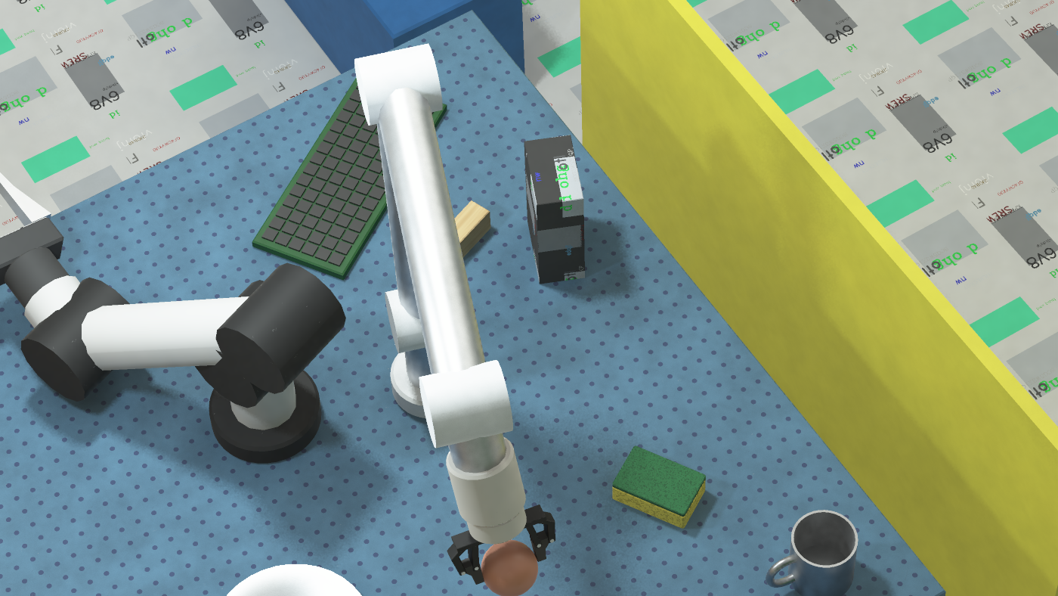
From where this photo was taken, how far away is the keyboard near (x=332, y=195)?
3.87 metres
Depth of the mug near (x=819, y=556) from the viewer?
3.56 metres
Along the viewing direction, how far away is the ball near (x=509, y=568)?
3.22 metres
